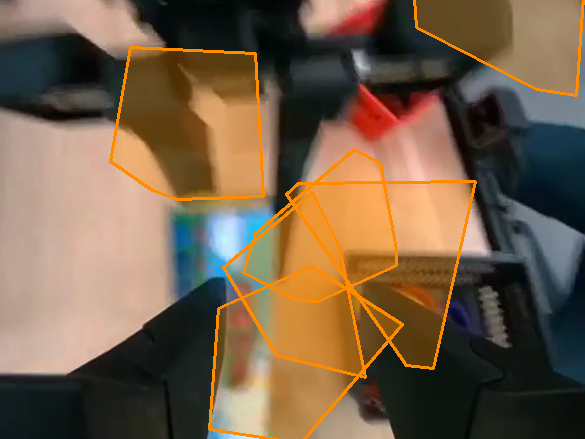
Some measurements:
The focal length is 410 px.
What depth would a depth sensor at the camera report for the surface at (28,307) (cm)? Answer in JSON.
{"estimate_cm": 28.3}
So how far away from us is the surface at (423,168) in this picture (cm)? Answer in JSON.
{"estimate_cm": 42.3}
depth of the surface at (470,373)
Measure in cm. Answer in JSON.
{"estimate_cm": 6.4}
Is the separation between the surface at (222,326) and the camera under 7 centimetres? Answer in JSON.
{"estimate": false}
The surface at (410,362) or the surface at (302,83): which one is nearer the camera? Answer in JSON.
{"estimate": "surface at (410,362)"}
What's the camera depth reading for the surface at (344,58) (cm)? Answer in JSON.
{"estimate_cm": 15.6}
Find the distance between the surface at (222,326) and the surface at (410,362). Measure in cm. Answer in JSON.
{"estimate_cm": 4.1}
